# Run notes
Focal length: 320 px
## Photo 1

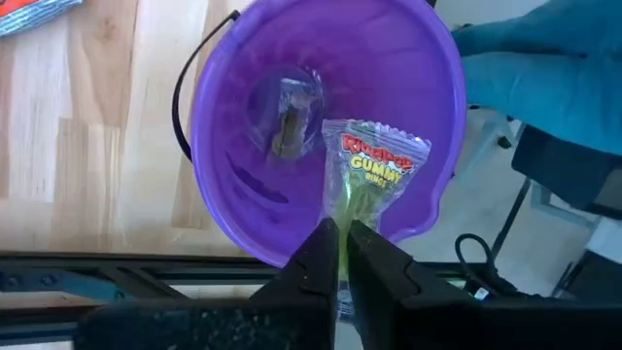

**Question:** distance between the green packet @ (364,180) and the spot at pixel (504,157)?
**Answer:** About 184.0 cm.

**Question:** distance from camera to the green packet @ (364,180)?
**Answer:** About 10.1 cm.

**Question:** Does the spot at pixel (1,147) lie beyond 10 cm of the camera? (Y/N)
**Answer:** Y.

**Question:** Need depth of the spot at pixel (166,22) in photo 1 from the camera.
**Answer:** About 23.4 cm.

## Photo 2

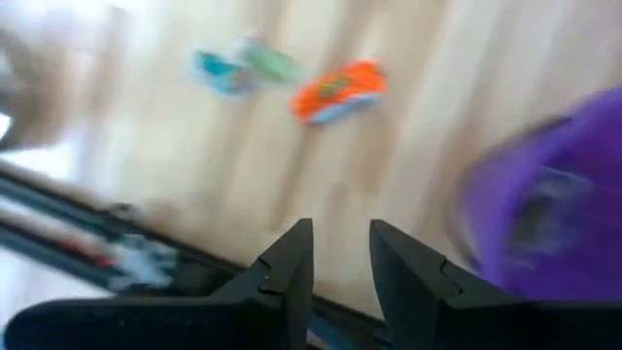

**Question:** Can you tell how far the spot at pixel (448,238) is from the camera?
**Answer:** About 29.0 cm.

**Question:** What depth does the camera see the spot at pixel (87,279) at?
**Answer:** About 32.8 cm.

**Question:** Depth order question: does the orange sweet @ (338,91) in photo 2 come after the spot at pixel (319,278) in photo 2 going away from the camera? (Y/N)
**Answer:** N.

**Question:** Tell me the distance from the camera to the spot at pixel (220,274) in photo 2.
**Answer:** About 30.2 cm.

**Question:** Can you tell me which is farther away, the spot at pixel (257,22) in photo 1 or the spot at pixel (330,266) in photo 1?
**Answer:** The spot at pixel (257,22) in photo 1.

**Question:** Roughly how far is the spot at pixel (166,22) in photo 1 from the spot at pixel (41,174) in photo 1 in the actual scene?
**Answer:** About 15.0 cm.

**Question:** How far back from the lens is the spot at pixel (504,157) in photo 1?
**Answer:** About 164.7 cm.

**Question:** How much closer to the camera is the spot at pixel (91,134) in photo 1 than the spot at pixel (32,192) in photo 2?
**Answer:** 8.9 cm.

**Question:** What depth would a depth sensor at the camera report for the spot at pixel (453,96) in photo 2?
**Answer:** About 27.2 cm.

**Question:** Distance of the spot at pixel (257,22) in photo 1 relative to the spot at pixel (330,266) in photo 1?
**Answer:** About 10.7 cm.

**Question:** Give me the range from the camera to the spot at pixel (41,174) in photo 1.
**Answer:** About 23.7 cm.

